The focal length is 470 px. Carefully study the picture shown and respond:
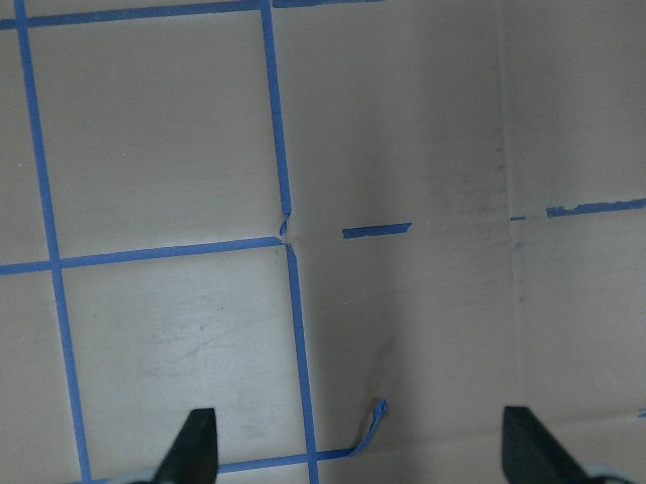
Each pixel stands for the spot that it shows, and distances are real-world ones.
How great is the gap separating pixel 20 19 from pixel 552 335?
648mm

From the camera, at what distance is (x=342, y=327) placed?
506 mm

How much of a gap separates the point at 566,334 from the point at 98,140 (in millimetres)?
545

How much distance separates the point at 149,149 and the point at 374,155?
0.23 m

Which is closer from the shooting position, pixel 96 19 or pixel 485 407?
pixel 96 19

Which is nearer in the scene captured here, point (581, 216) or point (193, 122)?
point (193, 122)

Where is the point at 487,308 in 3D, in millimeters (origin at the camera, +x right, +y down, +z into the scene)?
(176, 73, 514)

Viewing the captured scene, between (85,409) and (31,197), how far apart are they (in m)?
0.23

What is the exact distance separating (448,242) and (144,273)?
0.33 m

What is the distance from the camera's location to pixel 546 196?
1.671 feet

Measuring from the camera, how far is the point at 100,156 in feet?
1.56

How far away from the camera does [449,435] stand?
523mm

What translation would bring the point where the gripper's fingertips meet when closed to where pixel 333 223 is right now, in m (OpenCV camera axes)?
(-0.005, -0.078, 0.337)

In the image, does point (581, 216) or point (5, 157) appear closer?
point (5, 157)

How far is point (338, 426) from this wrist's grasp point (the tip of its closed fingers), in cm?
38.2

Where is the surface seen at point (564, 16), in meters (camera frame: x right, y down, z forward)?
(0.253, -0.240, 0.495)

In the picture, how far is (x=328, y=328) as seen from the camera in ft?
1.66

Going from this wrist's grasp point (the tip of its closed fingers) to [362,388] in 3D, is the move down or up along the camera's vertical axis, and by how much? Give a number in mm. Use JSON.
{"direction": "down", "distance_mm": 103}

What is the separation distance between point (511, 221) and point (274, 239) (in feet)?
0.85

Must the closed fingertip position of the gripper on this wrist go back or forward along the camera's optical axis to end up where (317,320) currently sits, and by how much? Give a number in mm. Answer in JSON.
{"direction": "forward", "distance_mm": 343}

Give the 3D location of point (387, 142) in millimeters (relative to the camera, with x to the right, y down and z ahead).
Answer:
(63, -105, 494)

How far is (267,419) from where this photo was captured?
0.51m

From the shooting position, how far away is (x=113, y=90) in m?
0.47

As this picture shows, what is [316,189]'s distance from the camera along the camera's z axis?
19.42 inches

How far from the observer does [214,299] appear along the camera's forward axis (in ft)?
1.62
